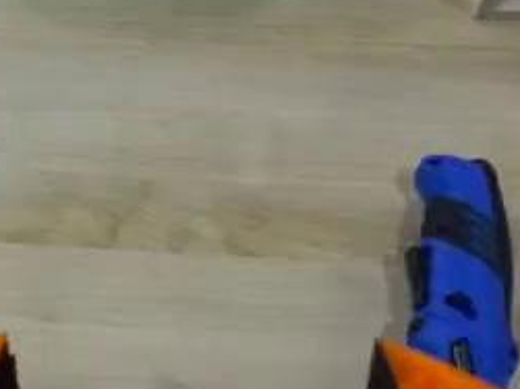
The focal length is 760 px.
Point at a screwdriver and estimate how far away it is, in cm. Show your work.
Position in the image: (463, 270)
Endpoints: (407, 272), (512, 272)
Apparent size = 512 - 407 = 105 px
Actual size ~ 5.3 cm
Depth = focal length * actual size / apparent size = 760 * 5.3 / 105 = 38.4 cm
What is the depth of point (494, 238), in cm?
39.9
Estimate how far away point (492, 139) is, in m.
0.454
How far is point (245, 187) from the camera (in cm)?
45.5
